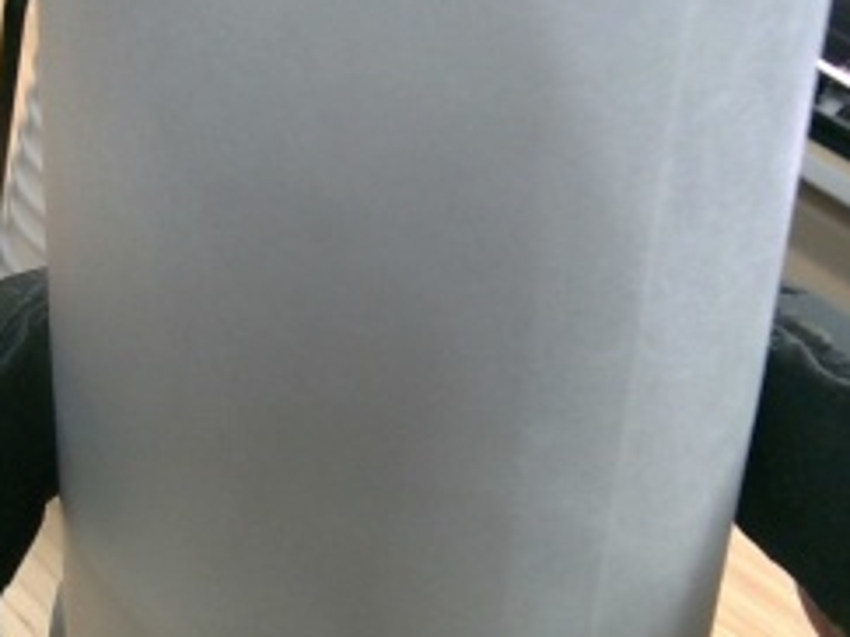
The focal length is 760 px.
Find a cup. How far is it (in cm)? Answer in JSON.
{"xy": [418, 267], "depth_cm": 5.3}
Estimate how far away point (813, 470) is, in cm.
7.1
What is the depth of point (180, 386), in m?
0.061
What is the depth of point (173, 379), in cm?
6.1
